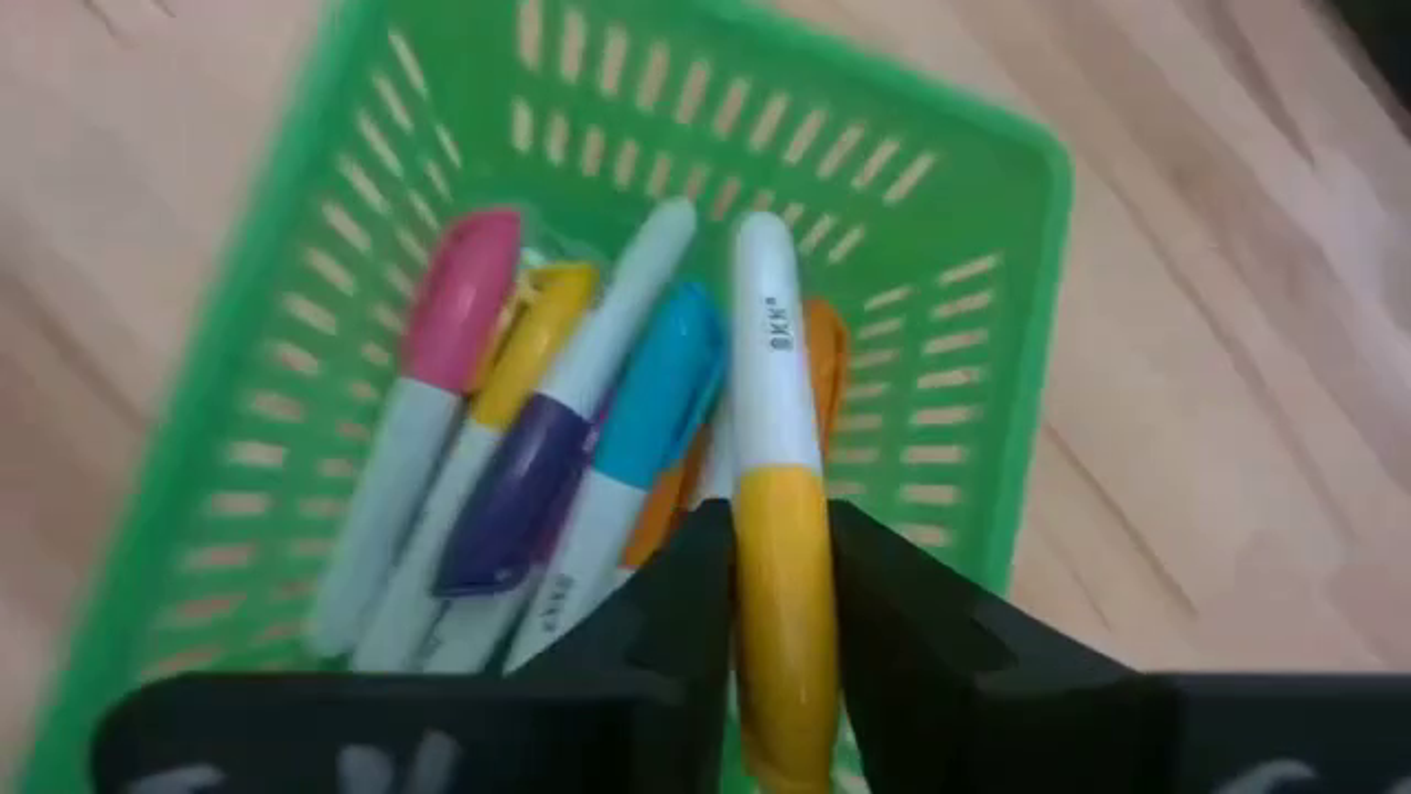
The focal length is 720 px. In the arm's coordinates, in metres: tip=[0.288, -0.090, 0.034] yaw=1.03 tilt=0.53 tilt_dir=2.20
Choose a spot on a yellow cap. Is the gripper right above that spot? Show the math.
Yellow cap: pixel (777, 530)
Going straight down, the gripper lands at: (778, 521)
Offset right in the image ≈ -0.006 m
Offset up in the image ≈ 0.000 m
Image right, in the arm's axes = (cos(yaw), sin(yaw)) = (cos(1.03), sin(1.03)) = (0.515, 0.857)
Image up, in the arm's axes = (-sin(yaw), cos(yaw)) = (-0.857, 0.515)
Move = offset right · image right + offset up · image up = -0.006 · (0.515, 0.857) + 0.000 · (-0.857, 0.515) = (-0.003, -0.005) m
New position = tip + move = (0.288, -0.090) + (-0.003, -0.005) = (0.285, -0.095) m
Distance to move = √((-0.003)² + (-0.005)²) = 0.006 m
Lined up (within 0.02 m)? 0.006 < 0.02, so yes
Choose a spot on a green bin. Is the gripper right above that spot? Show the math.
Green bin: pixel (927, 263)
Going straight down, the gripper lands at: (778, 521)
Offset right in the image ≈ 0.036 m
Offset up in the image ≈ 0.049 m
Image right, in the arm's axes = (cos(yaw), sin(yaw)) = (cos(1.03), sin(1.03)) = (0.515, 0.857)
Image up, in the arm's axes = (-sin(yaw), cos(yaw)) = (-0.857, 0.515)
Move = offset right · image right + offset up · image up = 0.036 · (0.515, 0.857) + 0.049 · (-0.857, 0.515) = (-0.023, 0.056) m
New position = tip + move = (0.288, -0.090) + (-0.023, 0.056) = (0.265, -0.034) m
Distance to move = √((-0.023)² + 0.056²) = 0.061 m
Lined up (within 0.02 m)? 0.061 ≥ 0.02, so no
